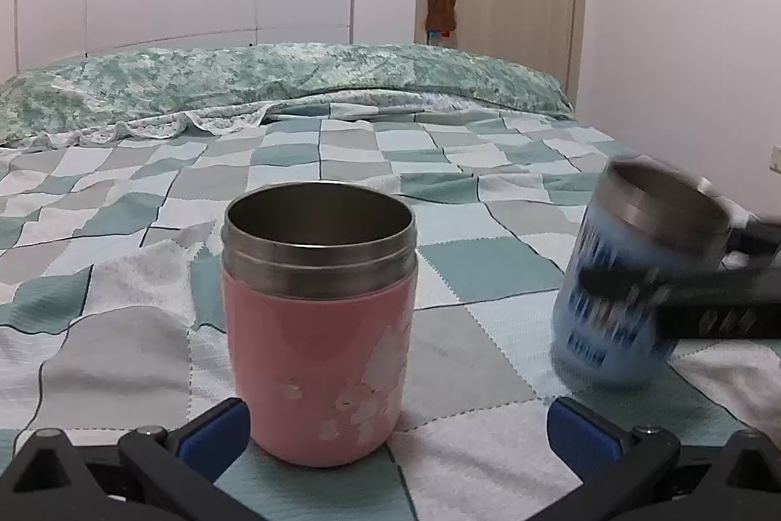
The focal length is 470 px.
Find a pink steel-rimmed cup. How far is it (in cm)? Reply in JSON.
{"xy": [316, 332], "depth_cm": 16.3}
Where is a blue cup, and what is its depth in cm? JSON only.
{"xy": [606, 336], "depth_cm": 21.5}
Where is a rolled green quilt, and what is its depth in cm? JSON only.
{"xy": [276, 74], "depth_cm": 93.8}
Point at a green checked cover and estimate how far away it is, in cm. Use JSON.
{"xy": [339, 149], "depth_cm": 70.7}
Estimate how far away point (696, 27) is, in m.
1.429
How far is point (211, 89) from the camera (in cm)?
92.4
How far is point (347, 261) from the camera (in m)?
0.157
